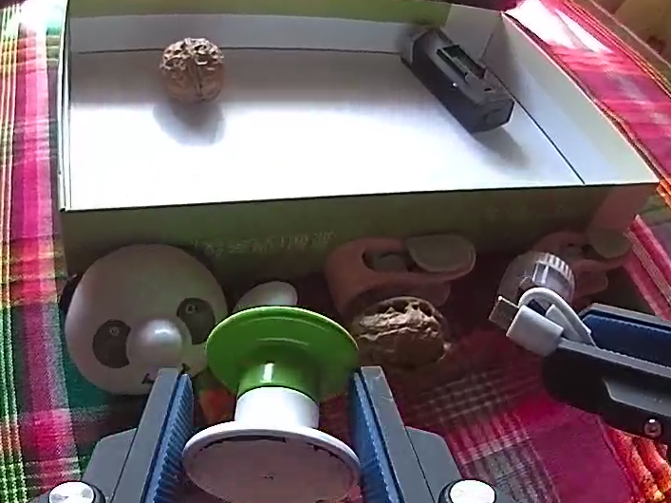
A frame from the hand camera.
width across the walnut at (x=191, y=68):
3 centimetres.
